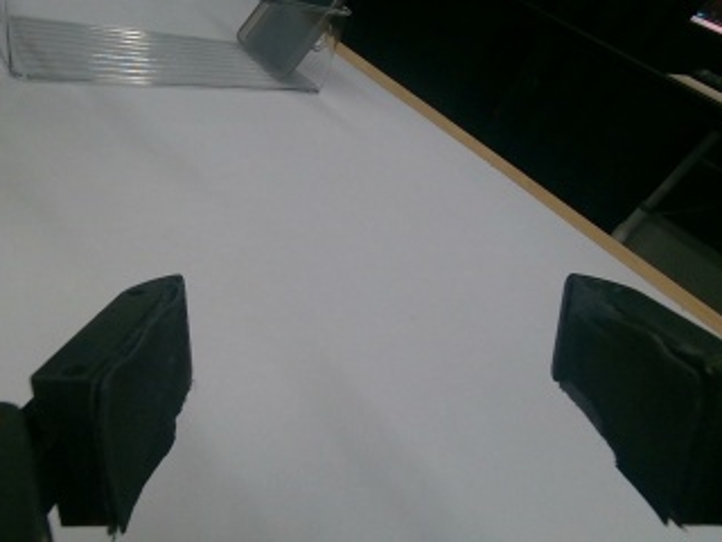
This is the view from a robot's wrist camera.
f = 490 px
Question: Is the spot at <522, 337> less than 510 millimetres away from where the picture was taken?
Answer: yes

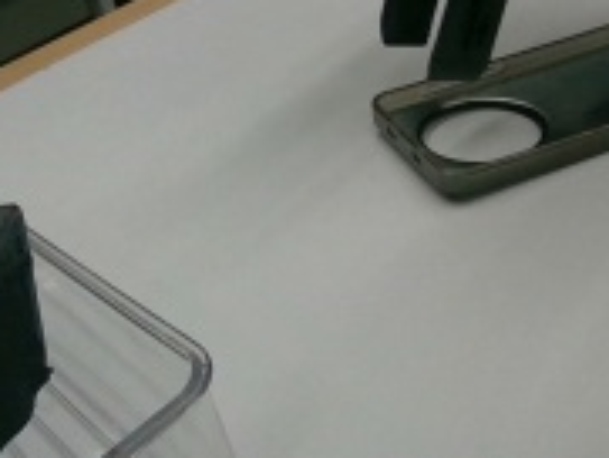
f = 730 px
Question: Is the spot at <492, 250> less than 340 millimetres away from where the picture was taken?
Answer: yes

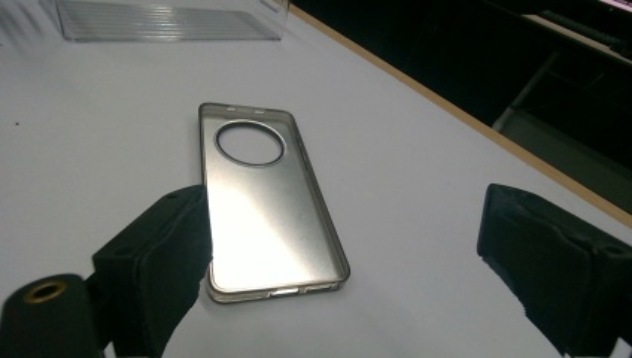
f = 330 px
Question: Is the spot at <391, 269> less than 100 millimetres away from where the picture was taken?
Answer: no

